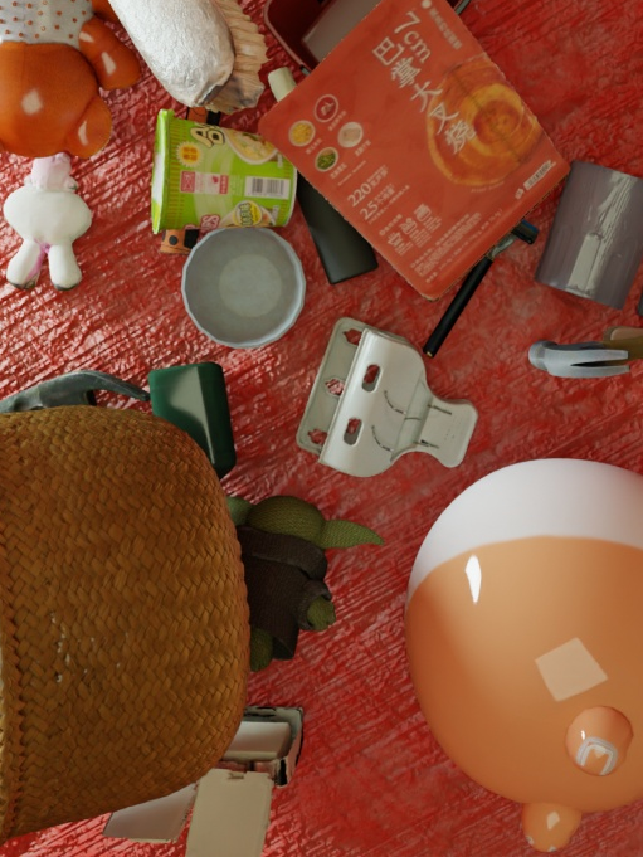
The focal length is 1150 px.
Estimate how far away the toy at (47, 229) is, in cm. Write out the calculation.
Endpoints: (54, 154), (59, 289)
Actual size ≈ 11.7 cm
Size in the image = sqrt((59 - 54)^2 + (289 - 154)^2) = 135 px
Distance from the camera = focal length * actual size / size in the image = 1150 * 11.7 / 135 = 99.7 cm
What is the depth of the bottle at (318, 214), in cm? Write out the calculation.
Endpoints: (270, 71), (355, 277)
Actual size ≈ 18.8 cm
Size in the image = sqrt((355 - 270)^2 + (277 - 71)^2) = 223 px
Distance from the camera = focal length * actual size / size in the image = 1150 * 18.8 / 223 = 97.0 cm
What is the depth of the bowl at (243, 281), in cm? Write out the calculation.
Endpoints: (181, 288), (305, 288)
Actual size ≈ 10.8 cm
Size in the image = 305 - 181 = 124 px
Distance from the camera = focal length * actual size / size in the image = 1150 * 10.8 / 124 = 100.2 cm
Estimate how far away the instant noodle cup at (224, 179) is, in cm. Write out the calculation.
Endpoints: (152, 171), (297, 171)
Actual size ≈ 11.8 cm
Size in the image = 297 - 152 = 145 px
Distance from the camera = focal length * actual size / size in the image = 1150 * 11.8 / 145 = 93.6 cm
